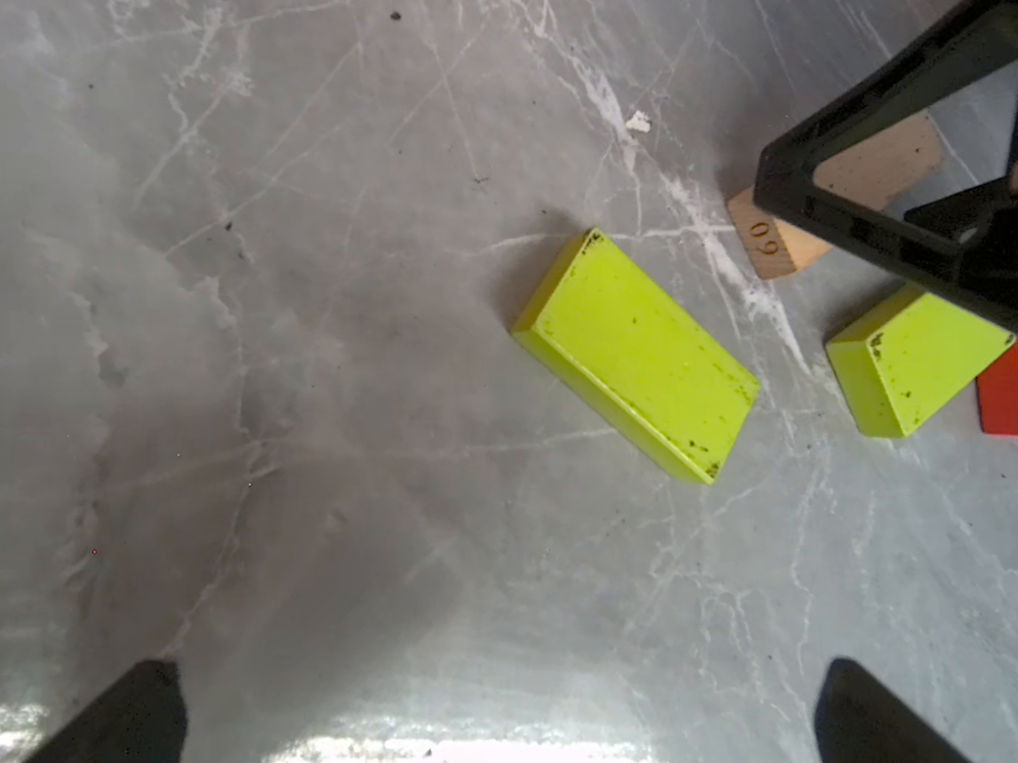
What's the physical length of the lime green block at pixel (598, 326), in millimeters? 62 mm.
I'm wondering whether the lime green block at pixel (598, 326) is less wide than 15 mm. No.
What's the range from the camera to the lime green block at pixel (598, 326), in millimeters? 157 mm.
